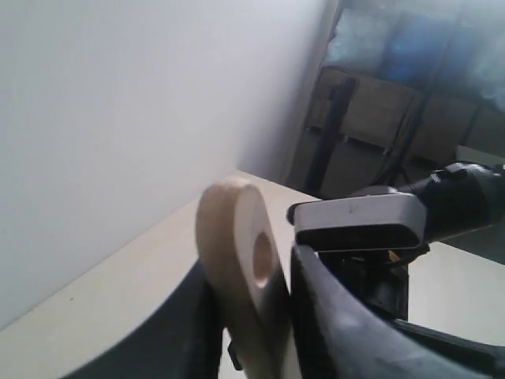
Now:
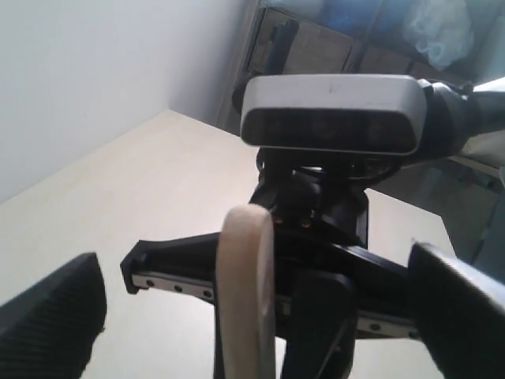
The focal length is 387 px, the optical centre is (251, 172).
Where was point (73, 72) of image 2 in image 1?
[168, 144]
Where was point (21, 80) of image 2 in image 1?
[132, 154]
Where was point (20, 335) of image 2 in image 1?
on the gripper
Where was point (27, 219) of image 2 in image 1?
[129, 268]
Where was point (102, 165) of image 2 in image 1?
[186, 221]
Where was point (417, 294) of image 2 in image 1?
on the gripper
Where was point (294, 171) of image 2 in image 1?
moved
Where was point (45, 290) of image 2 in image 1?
on the gripper
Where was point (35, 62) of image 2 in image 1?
[143, 139]
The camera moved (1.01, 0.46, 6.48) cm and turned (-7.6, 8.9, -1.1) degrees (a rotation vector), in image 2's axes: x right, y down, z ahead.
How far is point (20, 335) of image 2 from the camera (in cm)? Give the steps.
In image 1: it moves with the camera, so can't triangulate
Estimated depth ≈ 7.8 cm
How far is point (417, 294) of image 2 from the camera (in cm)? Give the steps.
In image 1: it moves with the camera, so can't triangulate
Estimated depth ≈ 11.0 cm
